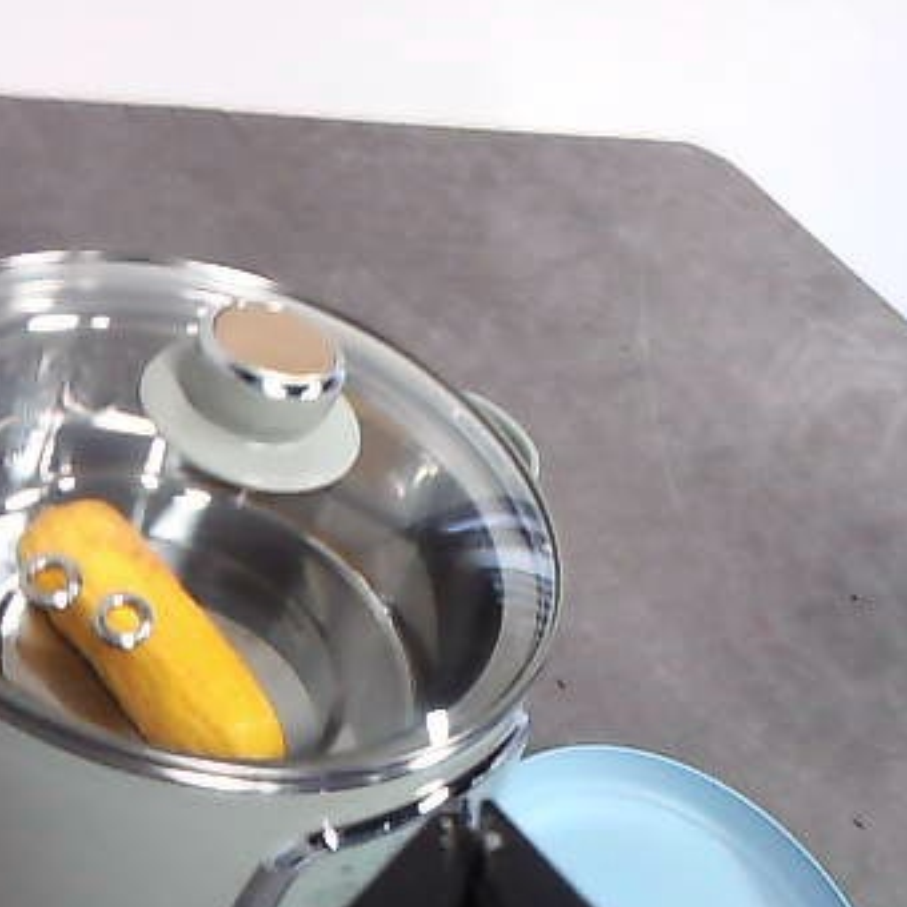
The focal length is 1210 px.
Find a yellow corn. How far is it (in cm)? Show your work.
Position in the image: (185, 686)
Edge pixels: (104, 680), (196, 606)
Apparent span = sqrt((196 - 104)**2 + (680 - 606)**2) = 118 px
Physical span ~ 3.9 cm
Depth = focal length * physical span / apparent span = 1210 * 3.9 / 118 = 40.0 cm
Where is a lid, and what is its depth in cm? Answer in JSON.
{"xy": [345, 513], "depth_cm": 49.4}
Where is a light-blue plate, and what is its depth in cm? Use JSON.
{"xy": [705, 886], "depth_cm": 53.3}
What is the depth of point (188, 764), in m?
0.324
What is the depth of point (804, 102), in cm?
126.9
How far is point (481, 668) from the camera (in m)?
0.407
